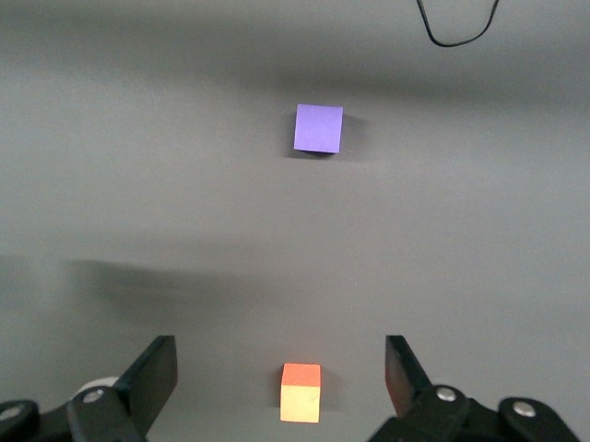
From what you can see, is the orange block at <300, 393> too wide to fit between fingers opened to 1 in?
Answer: Yes
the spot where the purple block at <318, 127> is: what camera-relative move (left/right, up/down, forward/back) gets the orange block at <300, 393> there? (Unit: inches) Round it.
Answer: Right 1 in / up 15 in / back 3 in
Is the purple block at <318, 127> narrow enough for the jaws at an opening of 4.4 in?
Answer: Yes
